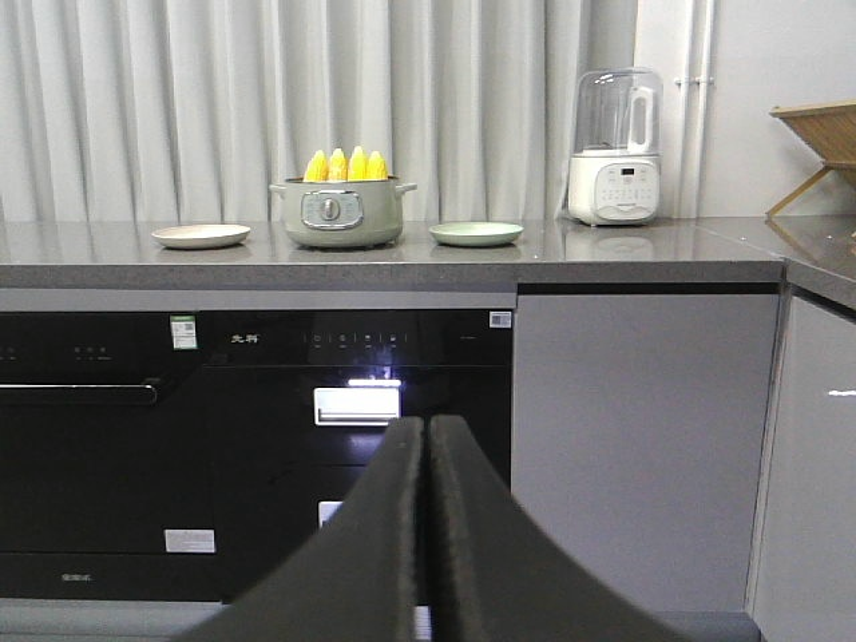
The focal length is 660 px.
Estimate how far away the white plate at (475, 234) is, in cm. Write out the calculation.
Real span ≈ 17.5 cm
Edge pixels: (432, 234), (519, 234)
Span in pixels = 519 - 432 = 87 px
Distance from the camera = focal length * real span / span in pixels = 660 * 17.5 / 87 = 132.8 cm
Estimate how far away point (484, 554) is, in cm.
7.5
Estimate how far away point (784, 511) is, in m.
1.190
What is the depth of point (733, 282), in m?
1.172
